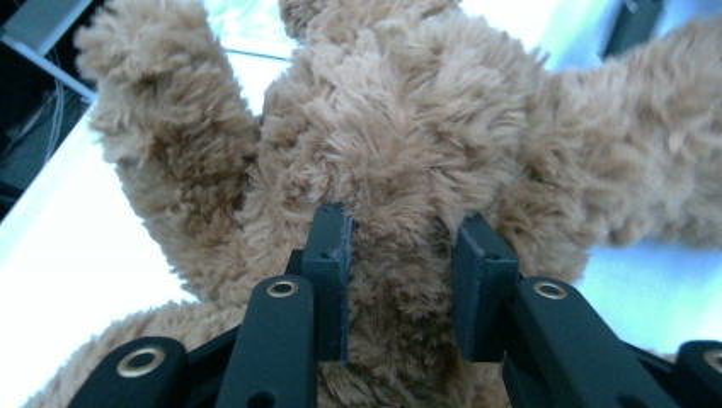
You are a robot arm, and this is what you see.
Ranking the surface at [561, 21] and the surface at [257, 29] by depth, the farther comes out as the surface at [257, 29].
The surface at [21, 345] appears at a camera distance of 271 millimeters.
Seen from the camera, the surface at [339, 138] lies at a depth of 101 millimeters.
The surface at [390, 243] and the surface at [21, 345] sit about 327 millimeters from each other.
From the lens, the surface at [390, 243] is about 95 millimeters away.
From the lens, the surface at [530, 147] is about 104 millimeters away.
Seen from the camera, the surface at [453, 85] lies at a depth of 97 millimeters.
